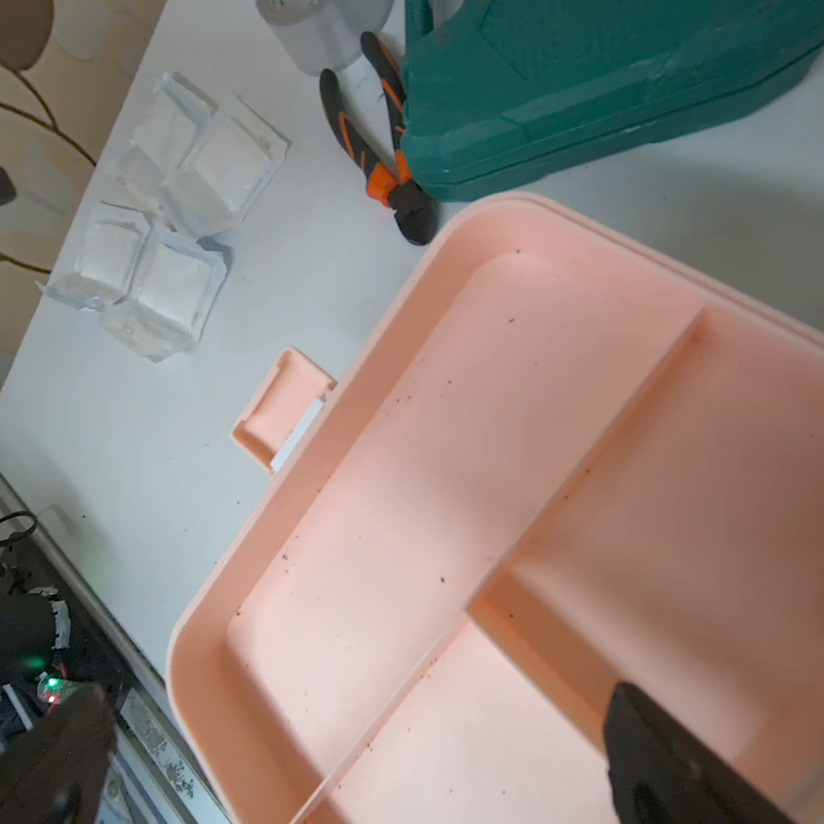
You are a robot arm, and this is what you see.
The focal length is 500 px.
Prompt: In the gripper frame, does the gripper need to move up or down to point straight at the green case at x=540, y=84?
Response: Up.

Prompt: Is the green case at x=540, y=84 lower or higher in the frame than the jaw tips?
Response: Higher.

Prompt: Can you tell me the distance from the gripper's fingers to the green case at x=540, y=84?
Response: About 27.8 cm.

